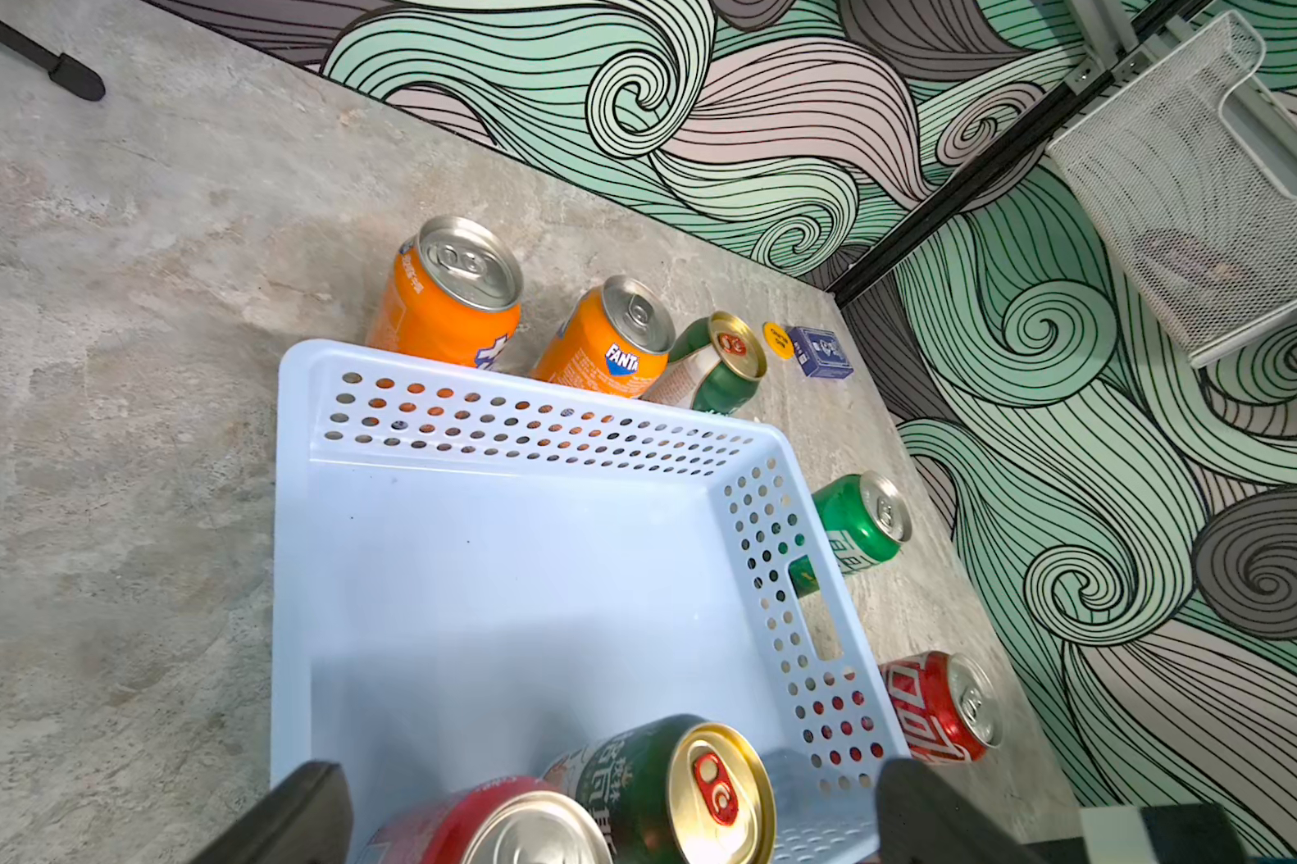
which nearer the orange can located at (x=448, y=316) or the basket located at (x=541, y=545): orange can
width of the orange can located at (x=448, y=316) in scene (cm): 6.2
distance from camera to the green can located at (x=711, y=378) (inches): 14.6
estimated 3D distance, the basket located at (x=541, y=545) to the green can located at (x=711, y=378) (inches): 6.0
